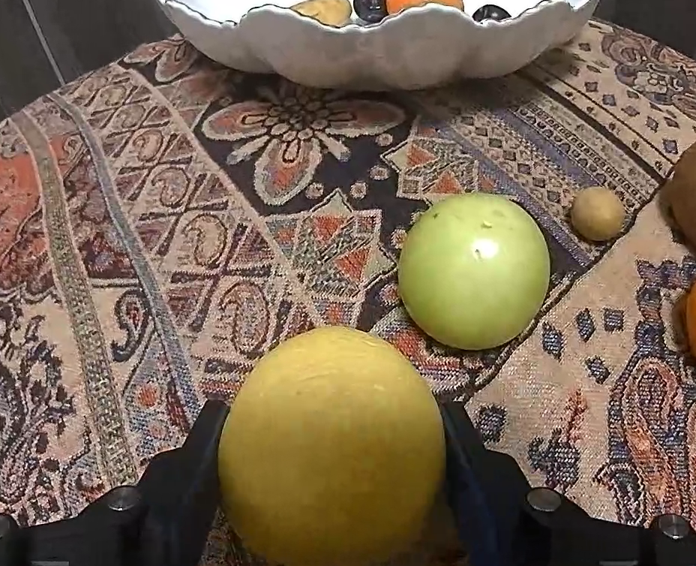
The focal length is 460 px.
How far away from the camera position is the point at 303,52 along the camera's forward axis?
0.593 feet

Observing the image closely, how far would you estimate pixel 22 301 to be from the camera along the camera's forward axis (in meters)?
0.168

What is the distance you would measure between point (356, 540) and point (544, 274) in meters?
0.093

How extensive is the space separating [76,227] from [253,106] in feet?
0.371

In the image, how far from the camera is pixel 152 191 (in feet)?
0.665

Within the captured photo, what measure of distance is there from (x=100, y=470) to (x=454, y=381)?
0.387 ft

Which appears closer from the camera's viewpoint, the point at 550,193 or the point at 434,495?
the point at 434,495

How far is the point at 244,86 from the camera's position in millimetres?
251

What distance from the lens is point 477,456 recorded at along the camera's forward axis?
3.59 inches

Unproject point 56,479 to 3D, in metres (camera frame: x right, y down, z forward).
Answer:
(-0.097, 0.065, 0.122)

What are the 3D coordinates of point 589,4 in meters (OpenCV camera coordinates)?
(0.127, -0.146, 0.186)

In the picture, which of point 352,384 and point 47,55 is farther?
point 47,55

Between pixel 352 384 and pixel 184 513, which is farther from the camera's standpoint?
pixel 352 384

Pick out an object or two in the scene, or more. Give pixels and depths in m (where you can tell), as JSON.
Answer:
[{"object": "white scalloped bowl", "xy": [414, 47], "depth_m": 0.174}, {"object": "patterned tablecloth", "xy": [114, 235], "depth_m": 0.187}, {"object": "tan fruit", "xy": [324, 10]}, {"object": "round yellow fruit", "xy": [331, 449], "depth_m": 0.086}]

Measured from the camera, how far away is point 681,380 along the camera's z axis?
132 mm

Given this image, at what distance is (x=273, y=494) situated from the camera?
0.279 feet

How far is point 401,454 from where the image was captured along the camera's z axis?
8.9 centimetres

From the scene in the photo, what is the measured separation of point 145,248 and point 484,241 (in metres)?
0.135
